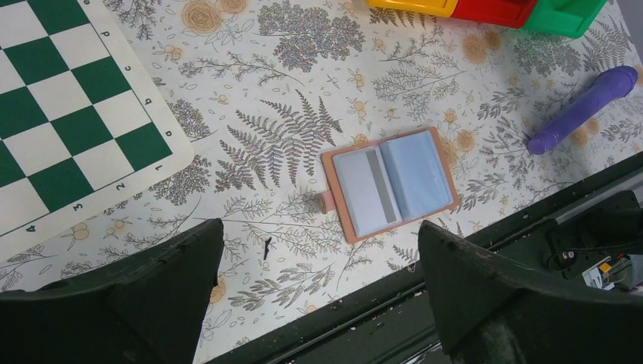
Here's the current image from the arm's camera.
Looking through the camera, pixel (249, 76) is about 35.3cm away.
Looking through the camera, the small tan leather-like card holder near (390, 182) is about 38.0cm away.
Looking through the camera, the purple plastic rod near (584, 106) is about 47.3cm away.
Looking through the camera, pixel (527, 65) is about 49.2cm away.
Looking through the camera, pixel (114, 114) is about 30.5cm away.
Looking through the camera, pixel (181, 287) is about 10.5cm away.
